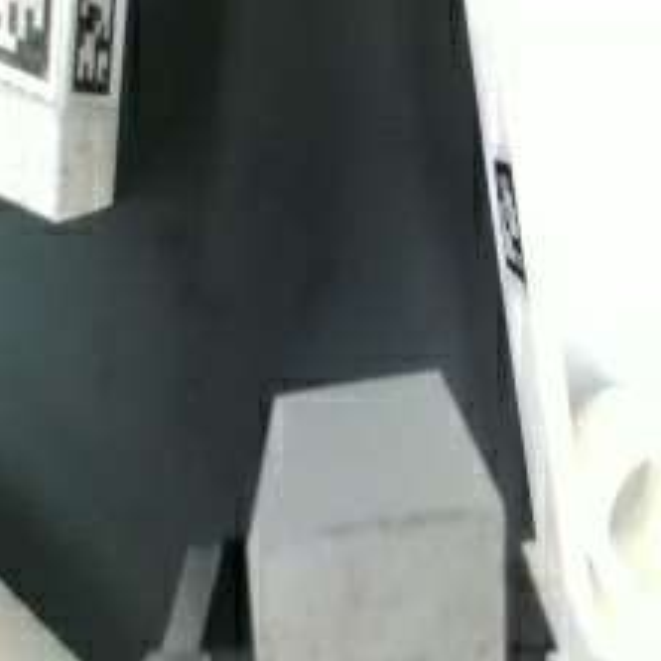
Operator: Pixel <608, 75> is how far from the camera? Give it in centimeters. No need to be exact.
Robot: 15 cm
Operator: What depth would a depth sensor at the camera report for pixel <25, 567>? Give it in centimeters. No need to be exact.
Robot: 19 cm
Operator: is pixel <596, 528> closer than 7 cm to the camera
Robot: No
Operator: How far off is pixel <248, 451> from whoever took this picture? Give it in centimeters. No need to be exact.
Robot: 17 cm
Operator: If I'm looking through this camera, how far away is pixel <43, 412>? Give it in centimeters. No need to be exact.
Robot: 18 cm
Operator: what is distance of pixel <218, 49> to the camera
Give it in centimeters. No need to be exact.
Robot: 16 cm
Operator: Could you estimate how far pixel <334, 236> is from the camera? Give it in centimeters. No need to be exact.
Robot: 16 cm
